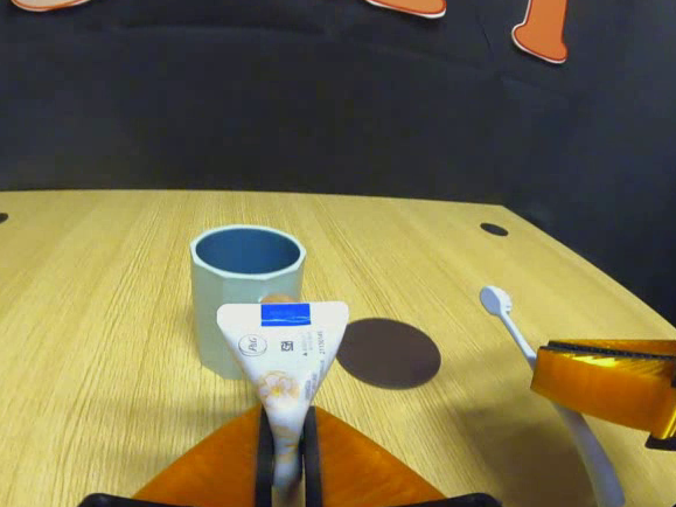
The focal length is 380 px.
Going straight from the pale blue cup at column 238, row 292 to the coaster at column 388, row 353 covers 0.164 m.
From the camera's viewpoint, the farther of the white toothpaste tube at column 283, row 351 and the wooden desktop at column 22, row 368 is the wooden desktop.
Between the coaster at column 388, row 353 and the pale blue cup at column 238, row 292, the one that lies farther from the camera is the coaster.
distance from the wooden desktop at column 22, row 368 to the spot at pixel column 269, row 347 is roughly 0.259 m
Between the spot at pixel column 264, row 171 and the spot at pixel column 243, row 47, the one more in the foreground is the spot at pixel column 243, row 47.
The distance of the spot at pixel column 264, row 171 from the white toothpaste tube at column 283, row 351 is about 0.548 m.
